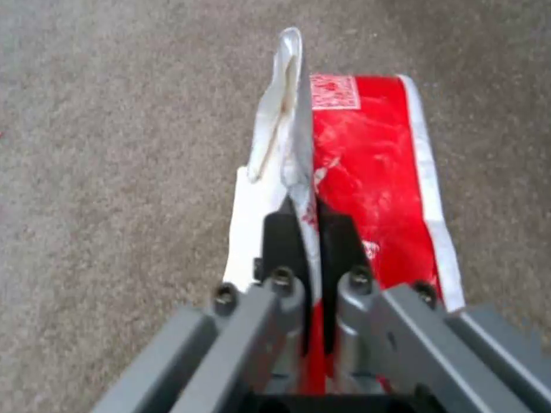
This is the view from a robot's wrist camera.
**Which is nearer in depth, point (x=365, y=367) or point (x=109, y=309)?**
point (x=365, y=367)

**Where along the depth axis is point (x=166, y=177), counting from the camera? Report lengths in meters.**
0.198

**How far off is the wrapper at (x=371, y=166) from whoever took this picture? Report lengths in meters.**
0.160

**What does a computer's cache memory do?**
It keeps frequently used data close at hand so the processor can get to it quickly.

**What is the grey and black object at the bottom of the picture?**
A robot gripper

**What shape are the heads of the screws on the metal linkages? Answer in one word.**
Round

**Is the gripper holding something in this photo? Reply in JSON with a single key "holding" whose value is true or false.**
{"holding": true}

